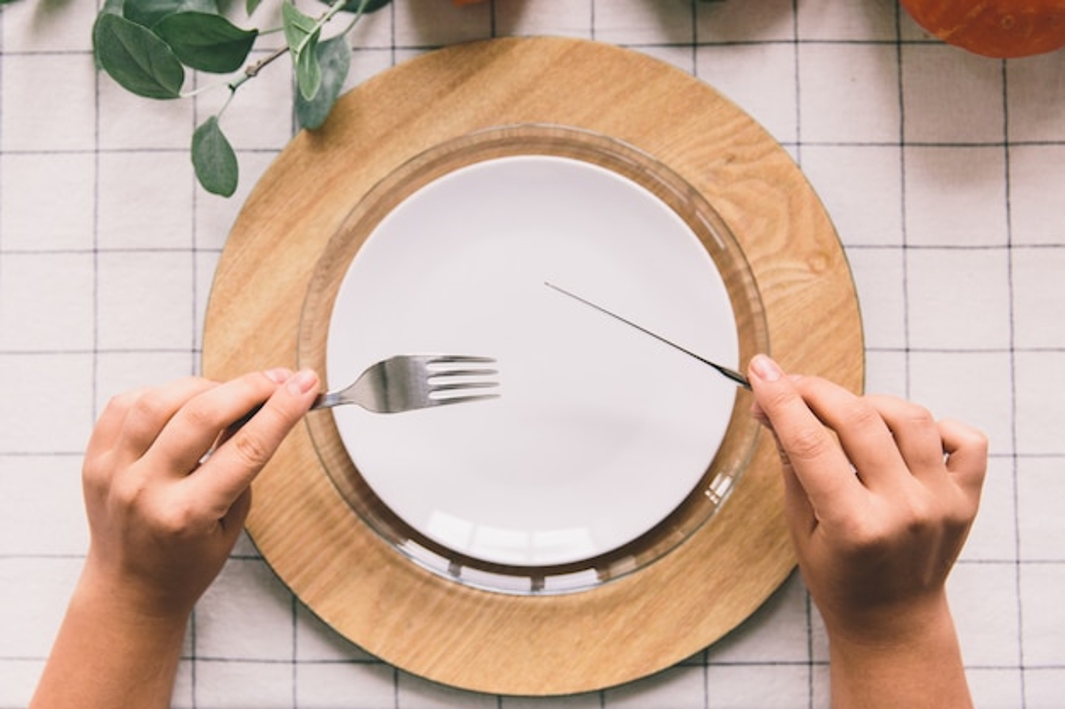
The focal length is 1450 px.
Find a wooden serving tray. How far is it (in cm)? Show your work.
Position in the image: (347, 543)
Endpoints: (495, 691), (562, 43)
Apparent span = sqrt((562 - 495)**2 + (691 - 43)**2) = 651 px
Actual span ~ 31.8 cm
Depth = focal length * actual span / apparent span = 1450 * 31.8 / 651 = 70.8 cm
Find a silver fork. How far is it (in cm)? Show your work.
Position in the image: (417, 383)
Endpoints: (315, 400), (497, 373)
Apparent span = sqrt((497 - 315)**2 + (400 - 373)**2) = 184 px
Actual span ~ 8.6 cm
Depth = focal length * actual span / apparent span = 1450 * 8.6 / 184 = 67.8 cm
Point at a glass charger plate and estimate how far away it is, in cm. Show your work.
Position in the image: (562, 361)
Endpoints: (507, 130), (569, 589)
Apparent span = sqrt((569 - 507)**2 + (589 - 130)**2) = 463 px
Actual span ~ 22.5 cm
Depth = focal length * actual span / apparent span = 1450 * 22.5 / 463 = 70.5 cm
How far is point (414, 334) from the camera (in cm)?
70.7
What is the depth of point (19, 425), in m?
0.751
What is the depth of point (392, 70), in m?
0.710
